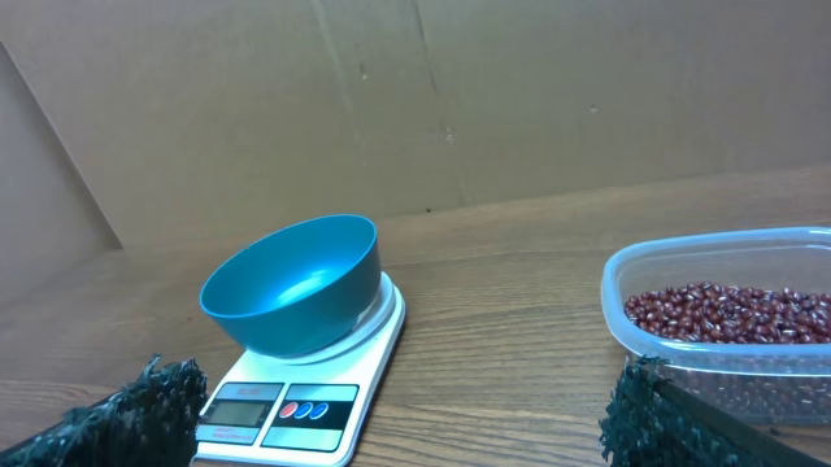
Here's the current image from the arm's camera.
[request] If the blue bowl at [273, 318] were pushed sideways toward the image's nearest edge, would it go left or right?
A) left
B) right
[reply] A
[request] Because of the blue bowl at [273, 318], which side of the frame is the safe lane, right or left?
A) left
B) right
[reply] B
